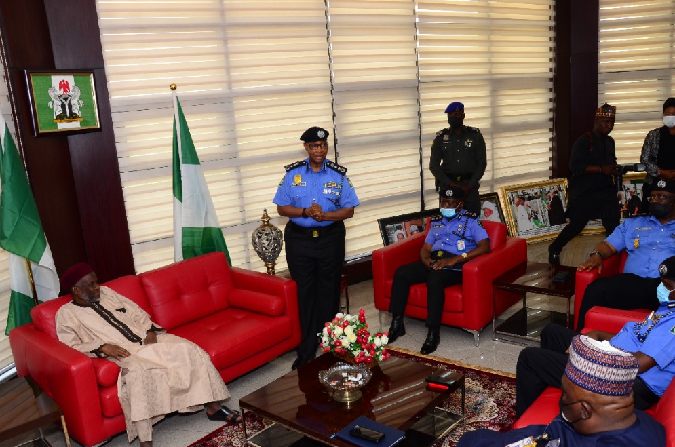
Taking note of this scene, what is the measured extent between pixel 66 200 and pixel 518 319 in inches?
168

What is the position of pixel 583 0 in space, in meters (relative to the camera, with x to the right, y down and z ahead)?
(3.44, -3.13, 8.45)

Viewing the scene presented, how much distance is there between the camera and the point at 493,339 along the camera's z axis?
5.33m

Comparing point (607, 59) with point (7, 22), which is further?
point (607, 59)

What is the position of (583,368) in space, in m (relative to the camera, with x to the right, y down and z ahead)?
(0.92, 0.55, 2.26)

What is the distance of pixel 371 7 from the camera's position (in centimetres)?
704

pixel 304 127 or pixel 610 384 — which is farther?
pixel 304 127

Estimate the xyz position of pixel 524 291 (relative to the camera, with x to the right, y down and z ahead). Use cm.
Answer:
(158, 57, 507)

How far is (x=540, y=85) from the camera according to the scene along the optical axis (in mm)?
8842

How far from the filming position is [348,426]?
10.9 feet

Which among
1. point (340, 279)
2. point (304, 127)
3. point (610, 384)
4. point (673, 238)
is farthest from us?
point (304, 127)

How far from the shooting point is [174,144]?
18.4ft

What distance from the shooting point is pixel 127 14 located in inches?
219

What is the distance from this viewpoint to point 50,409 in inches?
140

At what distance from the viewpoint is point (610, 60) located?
27.9 feet

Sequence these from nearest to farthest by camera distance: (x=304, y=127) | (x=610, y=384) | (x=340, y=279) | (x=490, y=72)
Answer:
(x=610, y=384) < (x=340, y=279) < (x=304, y=127) < (x=490, y=72)

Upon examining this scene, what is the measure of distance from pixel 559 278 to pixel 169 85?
13.3 feet

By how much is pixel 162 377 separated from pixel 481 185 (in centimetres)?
569

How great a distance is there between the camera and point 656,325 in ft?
10.0

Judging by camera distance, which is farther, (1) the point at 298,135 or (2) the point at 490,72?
(2) the point at 490,72

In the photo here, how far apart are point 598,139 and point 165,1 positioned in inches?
187

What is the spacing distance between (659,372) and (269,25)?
16.3 ft

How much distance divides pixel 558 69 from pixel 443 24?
2227mm
